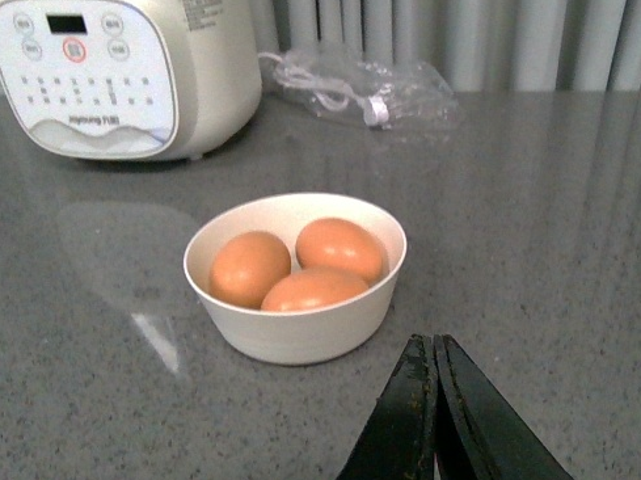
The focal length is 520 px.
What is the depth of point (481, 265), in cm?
34.3
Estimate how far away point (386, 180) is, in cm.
46.3
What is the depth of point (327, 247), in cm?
29.1
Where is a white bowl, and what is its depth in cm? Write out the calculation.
Location: (300, 337)
Edges: (188, 278), (396, 278)
Size in pixels = 396 - 188 = 208 px
Real size ≈ 10.4 cm
Depth = focal length · real size / size in pixels = 520 · 10.4 / 208 = 26.0 cm
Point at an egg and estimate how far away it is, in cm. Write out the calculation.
Location: (315, 287)
Edges: (265, 297), (361, 278)
Size in pixels = √((361 - 265)² + (297 - 278)²) = 98 px
Real size ≈ 4.8 cm
Depth = focal length · real size / size in pixels = 520 · 4.8 / 98 = 25.5 cm
